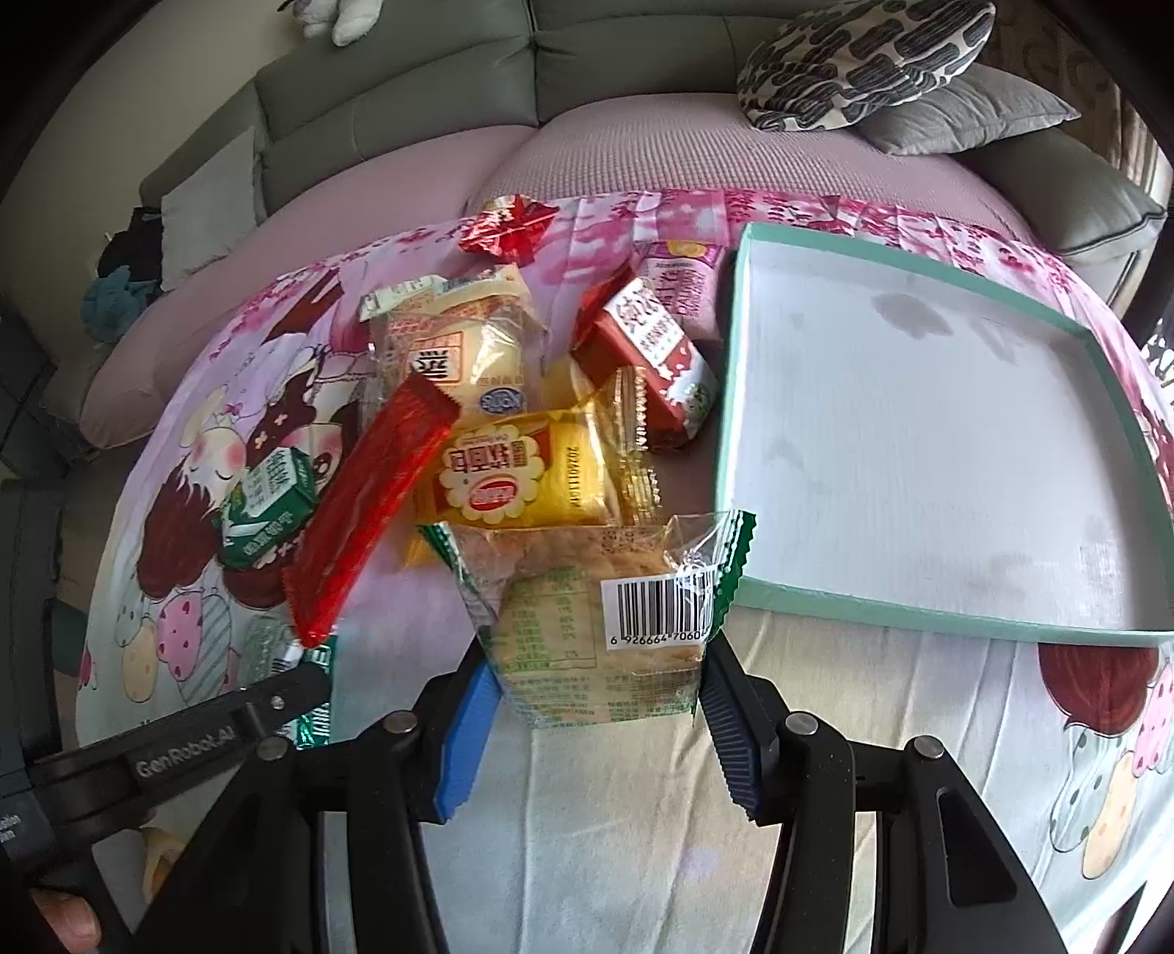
[request] In an unaltered print of this photo, which half, right or left, should you tell a friend to check for the small red wrapper at pixel x=405, y=435?
[reply] Left.
[request] In top-left-origin pixel coordinates, is the y of the barcode at pixel x=670, y=607 minus the y of the small red wrapper at pixel x=405, y=435 negative or positive?
[reply] Positive.
[request] If a text caption were centered exactly between the small red wrapper at pixel x=405, y=435 and the barcode at pixel x=670, y=607, on which side of the caption would the barcode at pixel x=670, y=607 be: left or right?
[reply] Right.
[request] Suppose a laser rangefinder on the camera measures both. Which reflection returns sooner, the barcode at pixel x=670, y=607 or the small red wrapper at pixel x=405, y=435?
[reply] The barcode.
[request] A graduated filter darkens the photo progressively toward its top edge. Which of the small red wrapper at pixel x=405, y=435 or the barcode at pixel x=670, y=607 gets darkened more?
[reply] The small red wrapper.
